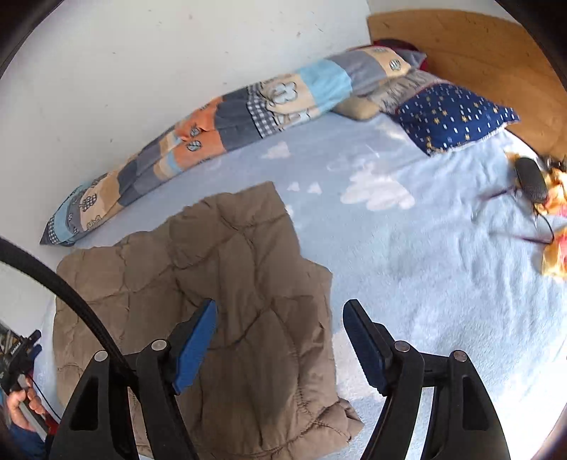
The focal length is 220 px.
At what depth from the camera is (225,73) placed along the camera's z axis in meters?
0.770

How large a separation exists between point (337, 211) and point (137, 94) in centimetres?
112.3

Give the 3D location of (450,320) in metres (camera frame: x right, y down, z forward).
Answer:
(0.198, 0.090, 0.182)

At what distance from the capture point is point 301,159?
0.482 meters

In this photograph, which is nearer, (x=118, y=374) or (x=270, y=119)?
(x=118, y=374)

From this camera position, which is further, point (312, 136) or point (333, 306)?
point (312, 136)

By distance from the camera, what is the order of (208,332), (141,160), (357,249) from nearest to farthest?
(208,332), (357,249), (141,160)

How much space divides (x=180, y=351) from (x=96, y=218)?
93.3cm

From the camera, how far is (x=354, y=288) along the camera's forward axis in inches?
9.89

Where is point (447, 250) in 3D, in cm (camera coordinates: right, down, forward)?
(23.1, 0.9, 23.4)

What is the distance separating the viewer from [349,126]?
52.3 centimetres

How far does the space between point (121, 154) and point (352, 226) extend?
50.21 inches

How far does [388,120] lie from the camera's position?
0.486m

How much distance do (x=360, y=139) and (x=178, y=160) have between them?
0.539m

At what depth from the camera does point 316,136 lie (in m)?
0.533

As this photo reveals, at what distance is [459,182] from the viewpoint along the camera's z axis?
29.3 centimetres

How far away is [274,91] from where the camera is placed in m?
0.511

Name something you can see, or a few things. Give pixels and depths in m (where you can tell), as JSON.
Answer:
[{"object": "bed", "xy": [407, 283], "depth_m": 0.231}, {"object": "brown jacket", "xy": [226, 283]}]
